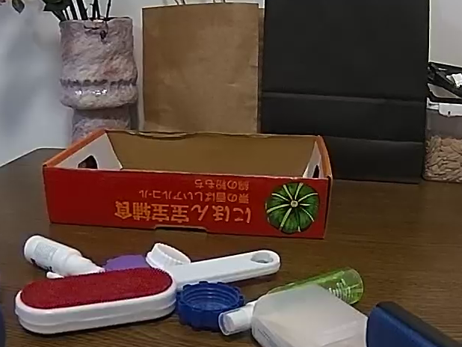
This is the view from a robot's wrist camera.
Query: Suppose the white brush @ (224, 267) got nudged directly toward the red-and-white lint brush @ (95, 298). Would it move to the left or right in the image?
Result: Left
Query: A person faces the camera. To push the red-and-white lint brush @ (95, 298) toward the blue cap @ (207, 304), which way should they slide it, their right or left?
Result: Left
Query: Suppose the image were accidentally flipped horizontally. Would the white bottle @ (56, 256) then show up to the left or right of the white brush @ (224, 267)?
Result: Right
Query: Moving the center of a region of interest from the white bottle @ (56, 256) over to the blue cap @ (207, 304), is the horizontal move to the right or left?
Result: Right
